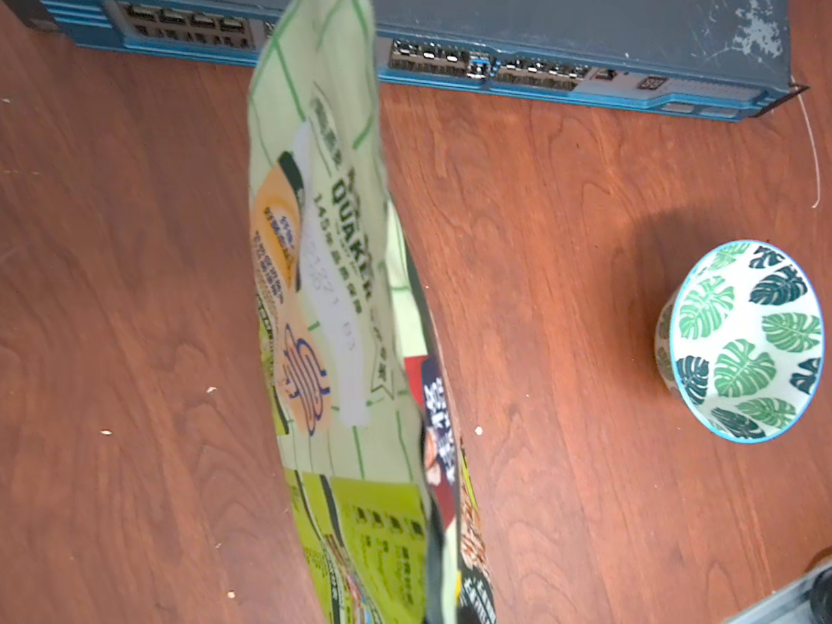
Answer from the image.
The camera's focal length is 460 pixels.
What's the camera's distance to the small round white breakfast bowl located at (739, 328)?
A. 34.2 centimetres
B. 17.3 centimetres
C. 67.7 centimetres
A. 34.2 centimetres
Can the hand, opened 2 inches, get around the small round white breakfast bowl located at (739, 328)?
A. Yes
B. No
B. No
